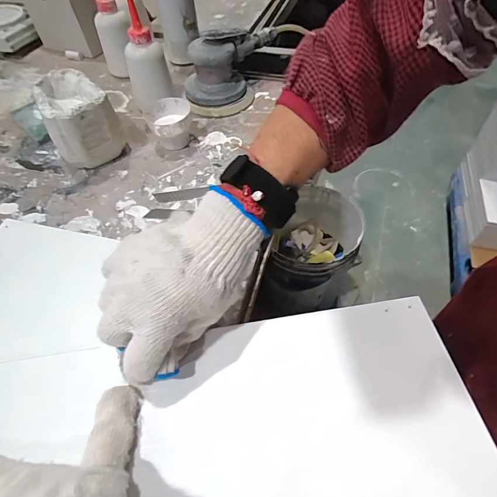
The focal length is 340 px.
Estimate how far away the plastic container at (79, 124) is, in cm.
45.6
